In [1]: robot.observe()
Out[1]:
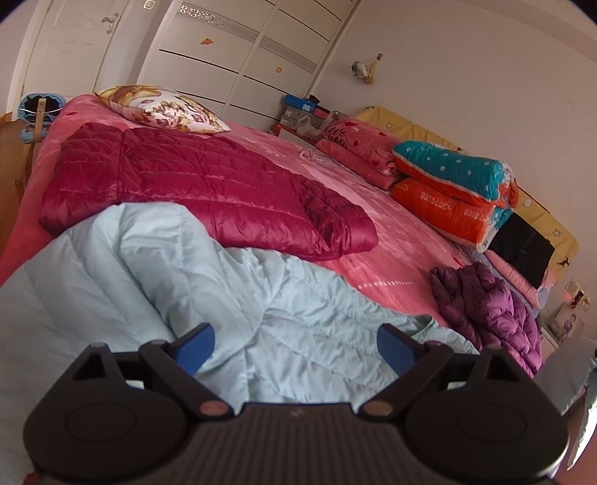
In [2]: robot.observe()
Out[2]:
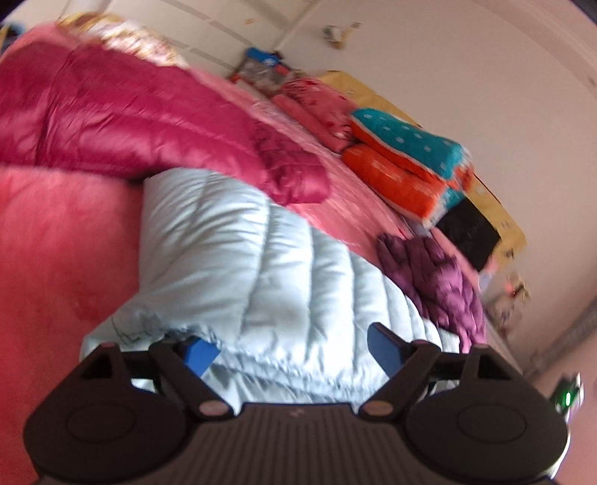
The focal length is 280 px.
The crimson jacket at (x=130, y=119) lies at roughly 0.18 meters from the camera.
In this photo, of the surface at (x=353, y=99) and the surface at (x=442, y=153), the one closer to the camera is the surface at (x=442, y=153).
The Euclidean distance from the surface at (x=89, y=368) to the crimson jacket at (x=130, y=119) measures 0.20 meters.
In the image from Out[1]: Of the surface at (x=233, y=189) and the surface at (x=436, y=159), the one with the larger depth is the surface at (x=436, y=159).
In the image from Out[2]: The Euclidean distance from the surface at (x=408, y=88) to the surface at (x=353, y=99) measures 0.41 meters.
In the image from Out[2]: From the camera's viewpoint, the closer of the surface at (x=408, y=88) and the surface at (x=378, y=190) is the surface at (x=378, y=190).
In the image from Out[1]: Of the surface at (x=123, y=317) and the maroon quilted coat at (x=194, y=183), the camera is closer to the surface at (x=123, y=317).
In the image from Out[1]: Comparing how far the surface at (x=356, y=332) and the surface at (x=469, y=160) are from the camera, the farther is the surface at (x=469, y=160).
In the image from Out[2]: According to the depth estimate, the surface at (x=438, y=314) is 0.44 meters from the camera.
